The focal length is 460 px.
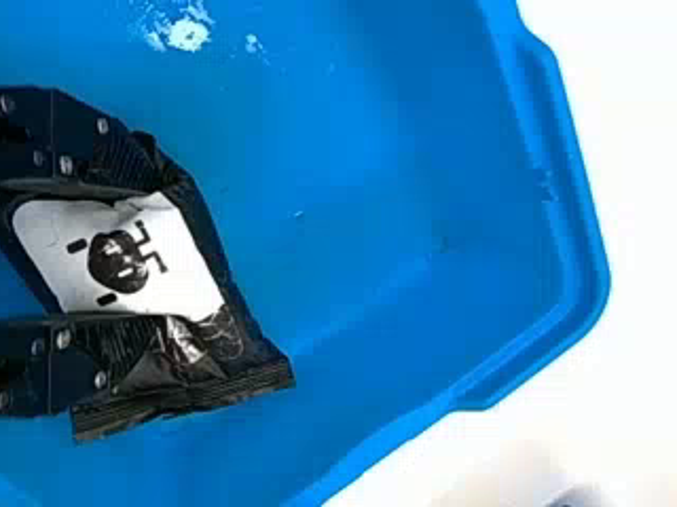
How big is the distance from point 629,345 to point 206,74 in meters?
0.326

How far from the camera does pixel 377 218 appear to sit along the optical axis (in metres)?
0.229

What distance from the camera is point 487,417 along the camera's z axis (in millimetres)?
306

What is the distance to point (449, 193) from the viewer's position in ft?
0.736

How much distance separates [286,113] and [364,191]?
5.3 cm

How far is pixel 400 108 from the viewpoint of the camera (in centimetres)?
21.0

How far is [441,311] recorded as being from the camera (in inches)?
8.97

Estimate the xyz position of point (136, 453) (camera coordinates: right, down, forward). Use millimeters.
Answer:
(-93, 92, 203)

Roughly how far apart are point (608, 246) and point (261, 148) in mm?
226

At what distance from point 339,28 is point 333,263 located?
0.106 m

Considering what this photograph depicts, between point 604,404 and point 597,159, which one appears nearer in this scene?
point 597,159

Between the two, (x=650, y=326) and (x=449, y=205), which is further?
(x=650, y=326)

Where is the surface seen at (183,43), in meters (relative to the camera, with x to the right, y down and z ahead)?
(-0.061, -0.083, 0.175)

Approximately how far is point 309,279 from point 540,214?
0.347ft

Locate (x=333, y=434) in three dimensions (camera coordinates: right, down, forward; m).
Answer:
(-0.003, 0.079, 0.200)

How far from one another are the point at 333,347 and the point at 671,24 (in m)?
0.253

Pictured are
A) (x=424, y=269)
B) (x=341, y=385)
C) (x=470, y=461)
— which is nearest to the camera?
(x=341, y=385)

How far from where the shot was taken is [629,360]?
336 mm

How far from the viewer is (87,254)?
0.468 feet

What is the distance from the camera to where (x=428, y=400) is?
19.4 cm

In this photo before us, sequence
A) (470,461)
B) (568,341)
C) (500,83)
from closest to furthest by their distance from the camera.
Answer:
(500,83) < (568,341) < (470,461)

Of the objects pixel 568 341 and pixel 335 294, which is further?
pixel 335 294

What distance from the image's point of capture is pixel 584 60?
247 mm
